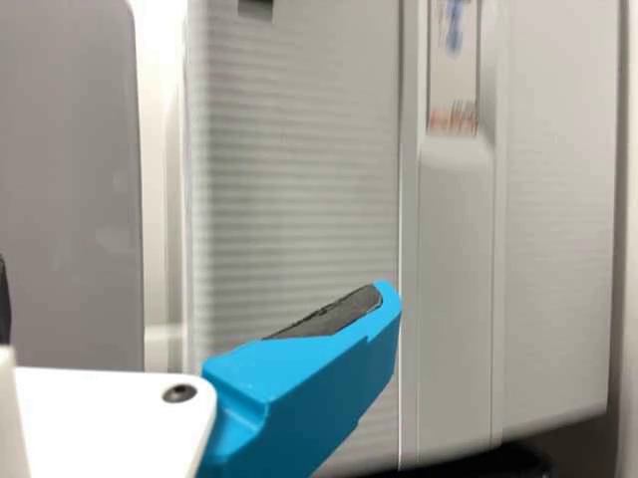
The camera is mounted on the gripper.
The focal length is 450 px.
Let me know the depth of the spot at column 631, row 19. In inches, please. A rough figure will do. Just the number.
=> 11
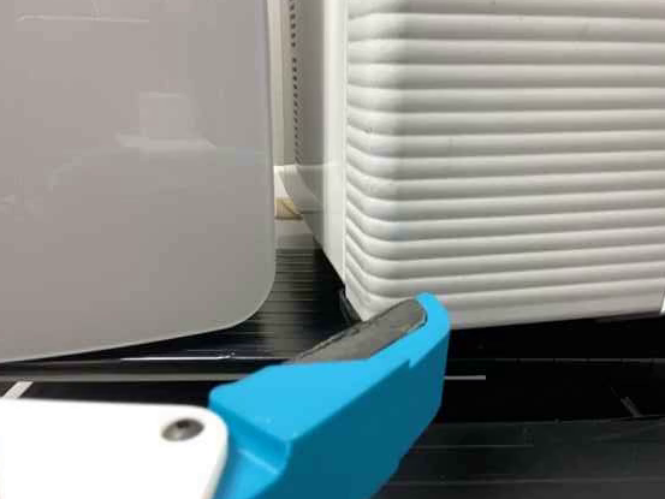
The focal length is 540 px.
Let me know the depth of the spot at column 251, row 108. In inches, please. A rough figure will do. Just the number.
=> 9
